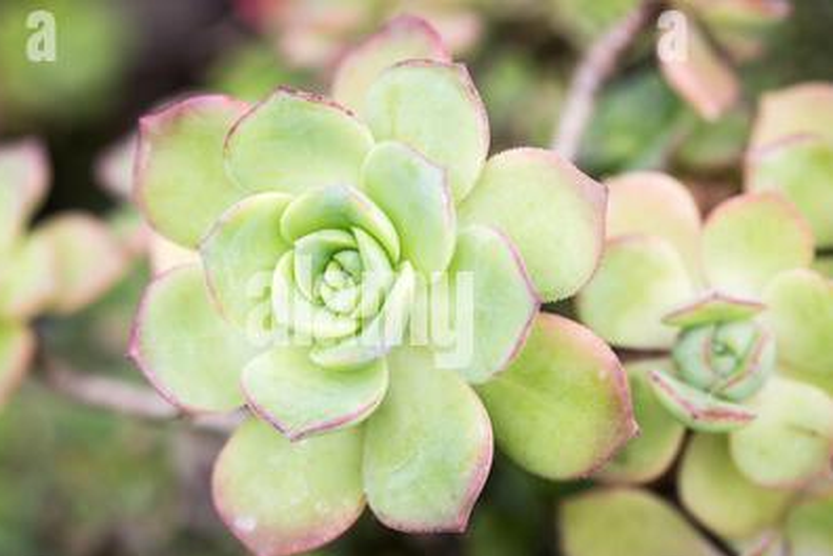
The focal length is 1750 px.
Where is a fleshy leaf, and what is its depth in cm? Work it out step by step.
Location: (425, 447)
Endpoints: (423, 531), (428, 352)
Apparent span = √((428 − 423)² + (531 − 352)²) = 179 px
Real span ≈ 3.2 cm
Distance from the camera = focal length × real span / apparent span = 1750 × 3.2 / 179 = 31.3 cm
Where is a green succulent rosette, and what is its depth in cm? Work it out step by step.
Location: (367, 295)
Endpoints: (228, 97), (489, 468)
Apparent span = √((489 − 228)² + (468 − 97)²) = 454 px
Real span ≈ 8.2 cm
Distance from the camera = focal length × real span / apparent span = 1750 × 8.2 / 454 = 31.6 cm
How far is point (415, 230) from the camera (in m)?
0.31
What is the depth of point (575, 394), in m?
0.31
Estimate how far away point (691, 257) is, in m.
0.35
